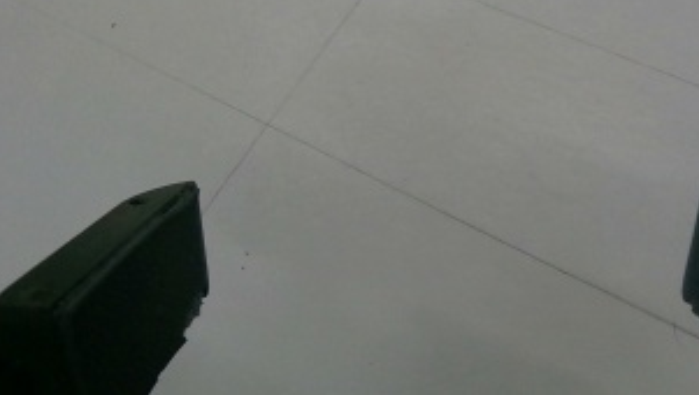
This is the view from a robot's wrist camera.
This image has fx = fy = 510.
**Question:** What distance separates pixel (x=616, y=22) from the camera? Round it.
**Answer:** The range from the camera to pixel (x=616, y=22) is 20 cm.

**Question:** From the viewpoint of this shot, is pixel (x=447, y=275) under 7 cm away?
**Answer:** no

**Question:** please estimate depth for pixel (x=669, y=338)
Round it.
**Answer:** The depth of pixel (x=669, y=338) is 15 cm.

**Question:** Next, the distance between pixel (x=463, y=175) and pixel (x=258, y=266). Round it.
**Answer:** The distance separating pixel (x=463, y=175) and pixel (x=258, y=266) is roughly 8 cm.

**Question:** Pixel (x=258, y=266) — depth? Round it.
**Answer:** Relative to the camera, pixel (x=258, y=266) sits at a depth of 18 cm.

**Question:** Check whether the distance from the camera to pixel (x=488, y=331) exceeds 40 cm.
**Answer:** no

